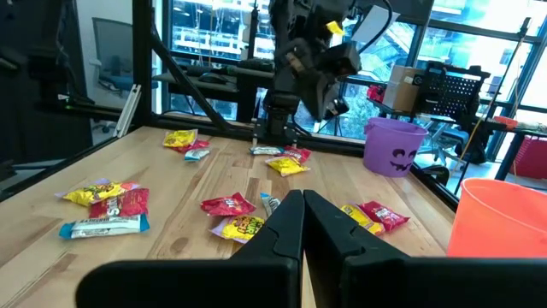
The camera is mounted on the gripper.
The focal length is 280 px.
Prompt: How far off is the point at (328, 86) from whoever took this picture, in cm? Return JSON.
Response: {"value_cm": 47.6}

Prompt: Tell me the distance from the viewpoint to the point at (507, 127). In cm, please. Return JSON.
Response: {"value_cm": 247.4}

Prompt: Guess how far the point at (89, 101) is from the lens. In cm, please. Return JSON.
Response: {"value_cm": 78.5}

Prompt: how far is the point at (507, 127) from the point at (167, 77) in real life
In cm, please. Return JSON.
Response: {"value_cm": 284.6}

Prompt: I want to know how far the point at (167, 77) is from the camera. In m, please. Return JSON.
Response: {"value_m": 1.171}

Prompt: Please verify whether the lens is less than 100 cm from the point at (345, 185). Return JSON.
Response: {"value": true}

